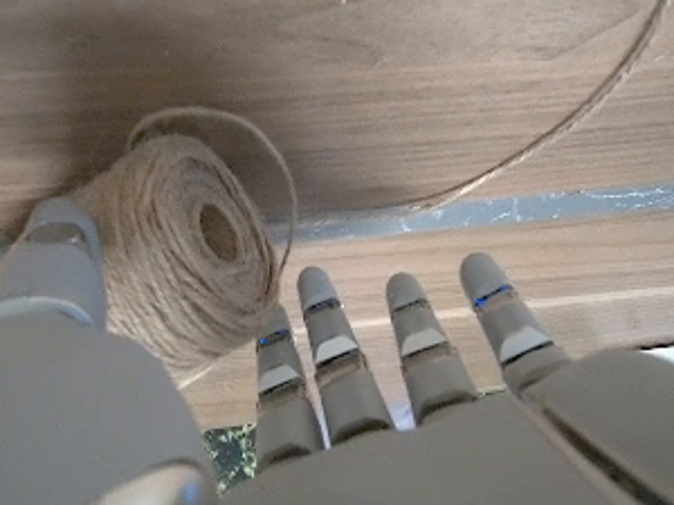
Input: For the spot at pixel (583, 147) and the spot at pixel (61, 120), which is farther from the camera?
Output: the spot at pixel (583, 147)
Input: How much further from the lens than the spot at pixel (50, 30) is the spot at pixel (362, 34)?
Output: approximately 2.7 cm
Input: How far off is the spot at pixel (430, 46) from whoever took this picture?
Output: approximately 17.0 cm
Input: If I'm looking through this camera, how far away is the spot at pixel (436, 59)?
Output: approximately 17.5 cm
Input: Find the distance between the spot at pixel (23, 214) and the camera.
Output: approximately 17.9 cm
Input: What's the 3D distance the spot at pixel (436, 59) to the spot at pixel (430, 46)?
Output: approximately 0.6 cm
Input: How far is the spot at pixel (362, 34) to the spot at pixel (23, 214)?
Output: approximately 13.6 cm
